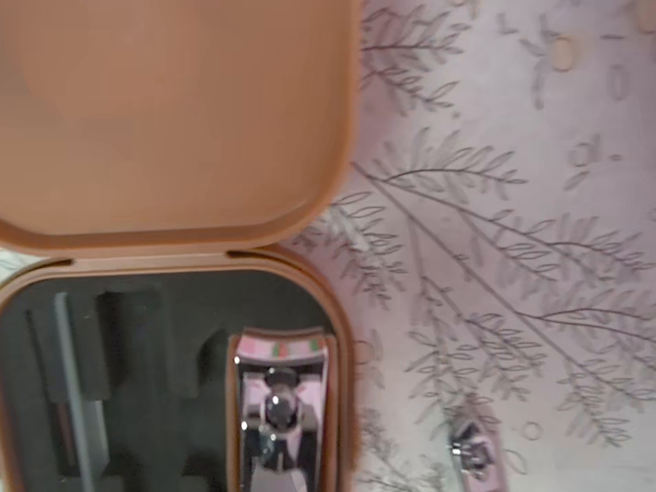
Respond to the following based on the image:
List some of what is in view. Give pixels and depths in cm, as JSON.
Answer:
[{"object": "slim metal file", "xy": [84, 431], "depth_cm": 13.0}, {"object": "loose small clipper", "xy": [483, 489], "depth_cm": 14.8}, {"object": "nail clipper", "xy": [279, 431], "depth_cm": 8.3}]

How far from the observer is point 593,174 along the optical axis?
0.146m

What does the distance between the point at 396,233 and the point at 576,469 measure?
99 mm

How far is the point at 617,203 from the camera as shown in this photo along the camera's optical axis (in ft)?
0.485

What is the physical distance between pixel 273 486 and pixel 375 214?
8.1 cm

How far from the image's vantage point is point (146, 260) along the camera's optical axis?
0.396ft

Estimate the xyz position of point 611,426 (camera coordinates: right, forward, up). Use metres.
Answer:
(0.093, 0.160, -0.056)

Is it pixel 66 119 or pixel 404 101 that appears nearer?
pixel 66 119

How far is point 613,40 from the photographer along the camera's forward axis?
0.460 ft

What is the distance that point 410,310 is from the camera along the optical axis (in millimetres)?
148

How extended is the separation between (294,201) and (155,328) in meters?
0.053

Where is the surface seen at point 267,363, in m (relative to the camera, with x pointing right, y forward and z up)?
(-0.011, 0.082, -0.020)

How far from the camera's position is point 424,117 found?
0.139 metres

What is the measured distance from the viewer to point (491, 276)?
0.148 metres

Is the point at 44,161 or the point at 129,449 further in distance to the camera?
the point at 129,449

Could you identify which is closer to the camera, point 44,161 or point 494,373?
point 44,161

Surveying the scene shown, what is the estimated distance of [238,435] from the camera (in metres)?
0.082

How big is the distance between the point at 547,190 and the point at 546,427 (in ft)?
0.239
